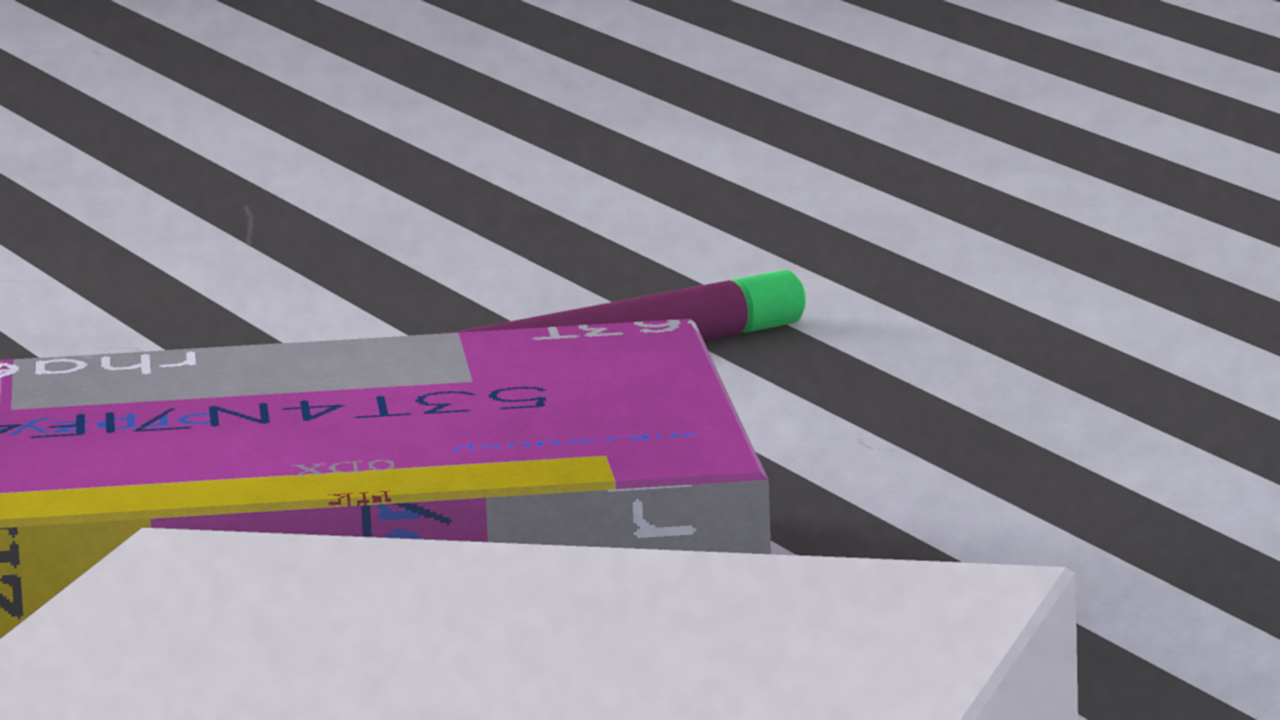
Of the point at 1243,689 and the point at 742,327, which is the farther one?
the point at 742,327

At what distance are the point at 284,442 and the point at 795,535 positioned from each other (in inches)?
3.18

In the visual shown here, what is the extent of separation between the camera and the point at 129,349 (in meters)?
0.819

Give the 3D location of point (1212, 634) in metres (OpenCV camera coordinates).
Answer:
(0.069, 0.033, 0.662)

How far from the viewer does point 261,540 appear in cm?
56.4

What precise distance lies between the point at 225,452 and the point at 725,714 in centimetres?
16.7

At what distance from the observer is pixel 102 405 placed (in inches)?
26.82

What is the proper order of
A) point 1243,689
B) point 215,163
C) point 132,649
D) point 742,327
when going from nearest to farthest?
point 132,649, point 1243,689, point 742,327, point 215,163

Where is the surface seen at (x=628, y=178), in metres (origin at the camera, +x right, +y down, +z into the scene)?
(-0.002, -0.031, 0.922)

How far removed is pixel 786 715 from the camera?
50.2 cm

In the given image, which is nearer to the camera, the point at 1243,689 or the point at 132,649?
the point at 132,649

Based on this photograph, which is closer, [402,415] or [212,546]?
[212,546]

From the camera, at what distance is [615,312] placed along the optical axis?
800mm

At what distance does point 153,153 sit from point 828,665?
45.6 cm

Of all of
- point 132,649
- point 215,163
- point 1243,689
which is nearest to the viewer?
point 132,649

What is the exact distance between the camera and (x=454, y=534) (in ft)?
2.091

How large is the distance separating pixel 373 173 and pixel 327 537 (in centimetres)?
37.2

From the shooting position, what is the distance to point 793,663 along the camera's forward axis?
1.696 feet

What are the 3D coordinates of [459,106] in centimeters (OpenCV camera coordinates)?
(-3.2, -4.6, 98.5)

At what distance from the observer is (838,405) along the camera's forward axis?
2.534ft

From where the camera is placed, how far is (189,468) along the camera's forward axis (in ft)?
2.136

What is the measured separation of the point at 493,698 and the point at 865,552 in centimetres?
19.6

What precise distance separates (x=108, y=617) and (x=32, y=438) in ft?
0.427
